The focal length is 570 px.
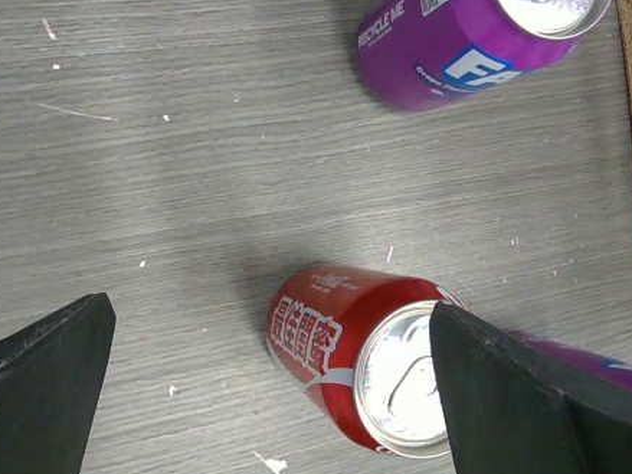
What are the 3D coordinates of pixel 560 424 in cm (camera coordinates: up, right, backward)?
(-2.7, 3.5, -8.3)

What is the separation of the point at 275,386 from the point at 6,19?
22.1cm

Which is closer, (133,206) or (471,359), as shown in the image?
(471,359)

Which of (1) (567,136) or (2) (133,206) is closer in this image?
(2) (133,206)

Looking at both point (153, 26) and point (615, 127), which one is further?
point (615, 127)

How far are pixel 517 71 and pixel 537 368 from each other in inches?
6.07

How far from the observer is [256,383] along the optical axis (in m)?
0.29

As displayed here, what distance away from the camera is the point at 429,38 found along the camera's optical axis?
0.23m

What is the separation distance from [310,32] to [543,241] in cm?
18.1

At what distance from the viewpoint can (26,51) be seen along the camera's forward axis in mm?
254

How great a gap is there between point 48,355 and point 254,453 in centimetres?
20.8

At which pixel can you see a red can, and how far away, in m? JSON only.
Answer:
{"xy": [343, 350], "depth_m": 0.189}

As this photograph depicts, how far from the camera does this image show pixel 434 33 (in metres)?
0.23

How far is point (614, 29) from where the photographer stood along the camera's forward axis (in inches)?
13.84

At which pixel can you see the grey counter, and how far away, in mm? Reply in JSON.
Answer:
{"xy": [107, 113], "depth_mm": 265}

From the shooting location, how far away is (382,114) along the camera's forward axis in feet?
1.01

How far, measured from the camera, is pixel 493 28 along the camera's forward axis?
205mm

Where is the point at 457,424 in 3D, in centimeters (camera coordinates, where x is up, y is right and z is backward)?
(-4.2, 3.2, -12.8)

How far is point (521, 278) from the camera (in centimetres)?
33.6
